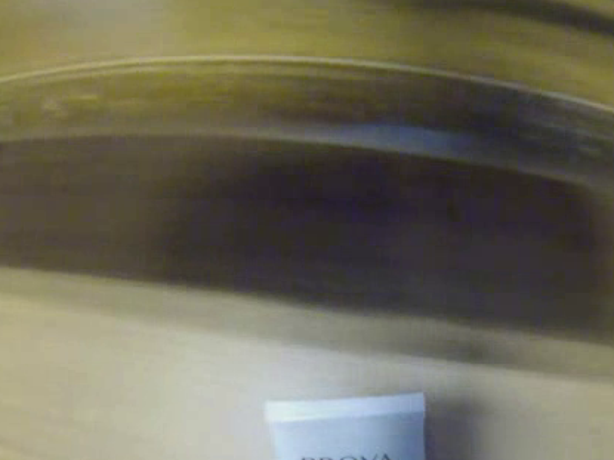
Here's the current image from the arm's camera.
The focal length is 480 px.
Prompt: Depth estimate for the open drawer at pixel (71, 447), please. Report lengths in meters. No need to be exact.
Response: 0.13m

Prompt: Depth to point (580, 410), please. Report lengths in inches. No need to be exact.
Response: 5in

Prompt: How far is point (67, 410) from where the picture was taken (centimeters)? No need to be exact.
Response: 14cm

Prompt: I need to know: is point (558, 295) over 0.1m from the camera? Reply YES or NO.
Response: YES

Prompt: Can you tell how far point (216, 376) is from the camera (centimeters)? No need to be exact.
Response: 14cm

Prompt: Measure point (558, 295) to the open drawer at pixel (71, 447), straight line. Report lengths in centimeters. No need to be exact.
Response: 18cm

